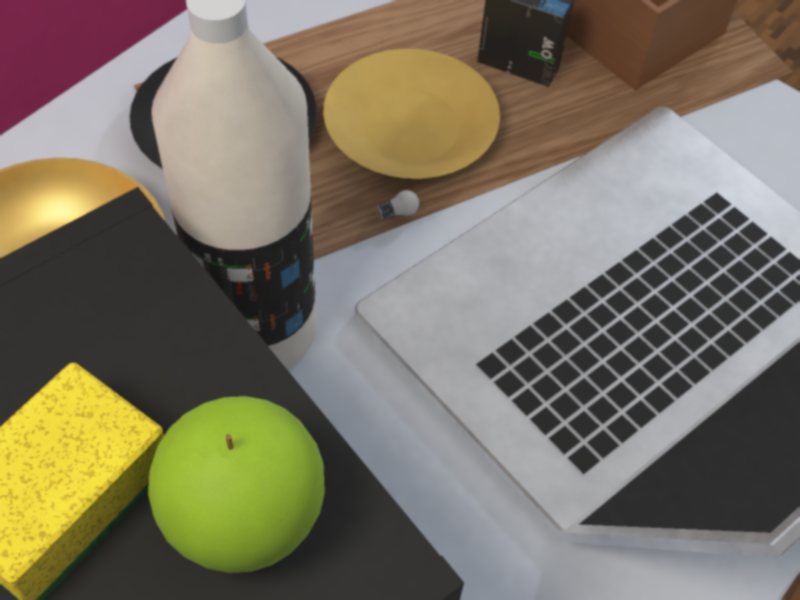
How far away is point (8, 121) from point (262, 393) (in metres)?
0.86

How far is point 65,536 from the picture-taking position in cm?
48.4

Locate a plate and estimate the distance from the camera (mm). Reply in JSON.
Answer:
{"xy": [411, 113], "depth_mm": 945}

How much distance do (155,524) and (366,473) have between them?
10.4 centimetres

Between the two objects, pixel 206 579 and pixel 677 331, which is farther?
pixel 677 331

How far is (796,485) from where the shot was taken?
57.8 centimetres

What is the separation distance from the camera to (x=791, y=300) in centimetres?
84.1

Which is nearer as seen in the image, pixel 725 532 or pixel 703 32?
pixel 725 532

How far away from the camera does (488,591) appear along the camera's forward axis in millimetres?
718

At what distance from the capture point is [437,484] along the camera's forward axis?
759mm

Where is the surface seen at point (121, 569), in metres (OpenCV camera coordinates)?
(-0.129, 0.125, 0.511)

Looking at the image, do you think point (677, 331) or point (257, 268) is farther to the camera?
point (677, 331)

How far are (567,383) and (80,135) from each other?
45.6 cm

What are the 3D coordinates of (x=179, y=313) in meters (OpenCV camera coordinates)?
(-0.118, 0.007, 0.590)

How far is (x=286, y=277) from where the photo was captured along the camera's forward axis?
0.71 metres

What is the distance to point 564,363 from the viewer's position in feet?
2.63

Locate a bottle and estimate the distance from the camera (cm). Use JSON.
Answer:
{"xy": [241, 173], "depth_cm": 61.3}

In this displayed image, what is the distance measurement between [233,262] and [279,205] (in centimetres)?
5.5

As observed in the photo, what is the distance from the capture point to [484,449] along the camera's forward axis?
76.2 centimetres
